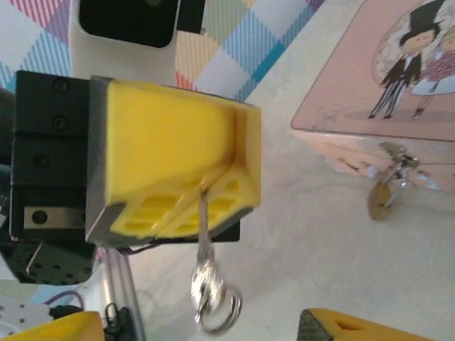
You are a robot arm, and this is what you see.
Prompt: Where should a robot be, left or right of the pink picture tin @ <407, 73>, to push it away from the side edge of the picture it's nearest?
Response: right

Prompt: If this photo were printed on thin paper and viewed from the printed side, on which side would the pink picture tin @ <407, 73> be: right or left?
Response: right

